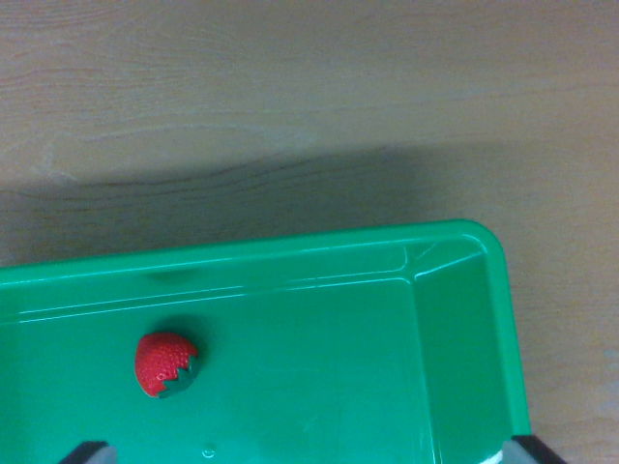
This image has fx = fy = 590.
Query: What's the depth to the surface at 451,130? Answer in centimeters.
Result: 48.1 centimeters.
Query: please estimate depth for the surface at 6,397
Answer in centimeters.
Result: 45.2 centimeters.
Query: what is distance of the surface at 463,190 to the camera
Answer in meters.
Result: 0.479 meters.
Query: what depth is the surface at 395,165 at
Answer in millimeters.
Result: 477 millimeters.
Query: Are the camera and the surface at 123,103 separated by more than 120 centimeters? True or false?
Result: False.
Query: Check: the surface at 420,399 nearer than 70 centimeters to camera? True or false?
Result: True.
